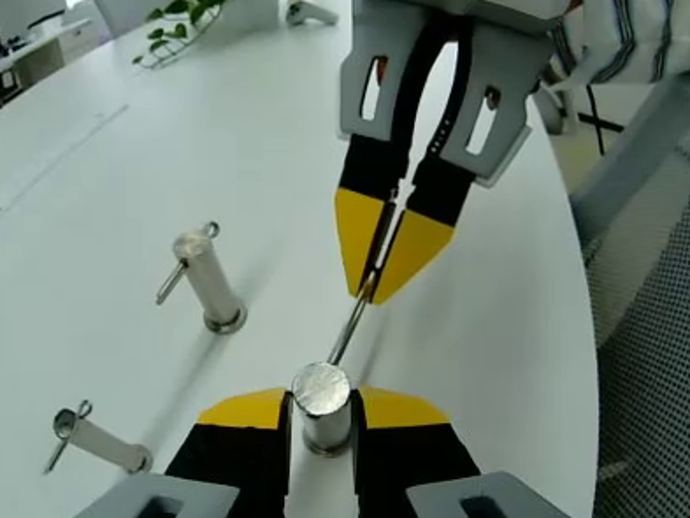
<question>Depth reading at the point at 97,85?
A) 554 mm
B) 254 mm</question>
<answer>A</answer>
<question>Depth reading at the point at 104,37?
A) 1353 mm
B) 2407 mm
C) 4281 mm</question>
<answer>B</answer>
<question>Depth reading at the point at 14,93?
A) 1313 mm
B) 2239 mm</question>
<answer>B</answer>
